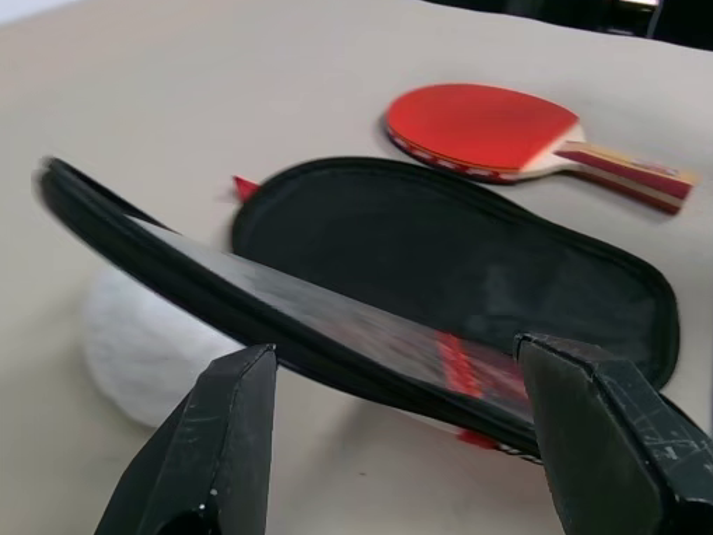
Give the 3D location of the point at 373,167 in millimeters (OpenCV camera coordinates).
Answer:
(11, -69, 385)

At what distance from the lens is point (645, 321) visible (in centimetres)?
28.6

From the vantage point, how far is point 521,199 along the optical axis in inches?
14.74

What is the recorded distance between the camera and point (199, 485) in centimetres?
6.0

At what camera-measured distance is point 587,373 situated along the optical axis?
78mm

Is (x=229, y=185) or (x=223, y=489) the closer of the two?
(x=223, y=489)

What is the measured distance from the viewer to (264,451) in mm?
86

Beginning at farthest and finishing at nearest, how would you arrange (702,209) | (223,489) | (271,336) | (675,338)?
(702,209), (675,338), (271,336), (223,489)

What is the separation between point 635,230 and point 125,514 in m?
0.364

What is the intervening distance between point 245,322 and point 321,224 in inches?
8.81

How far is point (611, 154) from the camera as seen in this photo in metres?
0.401

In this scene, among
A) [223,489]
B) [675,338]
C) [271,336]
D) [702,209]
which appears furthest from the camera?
[702,209]

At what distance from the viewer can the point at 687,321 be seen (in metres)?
0.295

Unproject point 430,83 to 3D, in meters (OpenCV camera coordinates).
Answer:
(0.066, -0.164, 0.501)

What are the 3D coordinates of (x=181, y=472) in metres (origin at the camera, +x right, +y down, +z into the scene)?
(-0.020, 0.024, 0.062)

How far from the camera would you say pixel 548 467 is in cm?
9.2

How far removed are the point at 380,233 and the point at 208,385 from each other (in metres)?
0.263

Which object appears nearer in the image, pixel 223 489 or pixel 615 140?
pixel 223 489

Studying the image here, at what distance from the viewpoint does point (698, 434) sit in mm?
66

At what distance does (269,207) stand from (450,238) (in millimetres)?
112

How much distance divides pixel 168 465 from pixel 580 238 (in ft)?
1.037

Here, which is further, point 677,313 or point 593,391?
point 677,313

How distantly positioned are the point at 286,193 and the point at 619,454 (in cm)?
30.4
